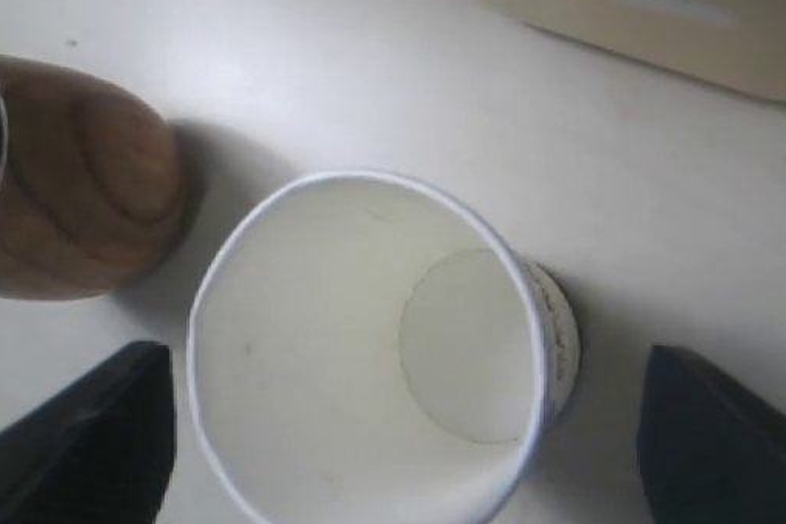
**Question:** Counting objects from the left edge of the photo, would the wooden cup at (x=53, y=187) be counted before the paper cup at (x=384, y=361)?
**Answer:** Yes

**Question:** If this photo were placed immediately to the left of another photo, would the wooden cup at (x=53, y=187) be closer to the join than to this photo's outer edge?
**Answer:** No

